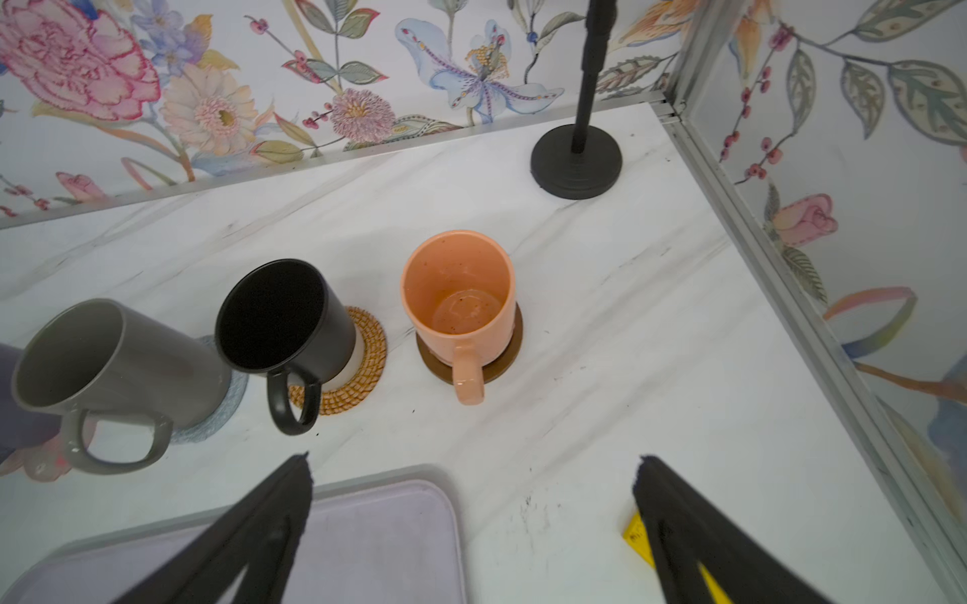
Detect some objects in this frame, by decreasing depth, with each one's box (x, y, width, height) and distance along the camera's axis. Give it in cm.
- black stand: [531, 0, 91, 199], 41.9 cm
- orange mug: [400, 231, 116, 174], 33.7 cm
- light blue coaster: [170, 335, 78, 109], 33.7 cm
- woven coaster: [289, 306, 98, 109], 33.1 cm
- brown wooden coaster: [416, 305, 108, 79], 32.0 cm
- black mug: [215, 259, 147, 176], 31.4 cm
- light purple tray: [0, 480, 465, 124], 27.3 cm
- gray mug: [13, 299, 218, 175], 26.0 cm

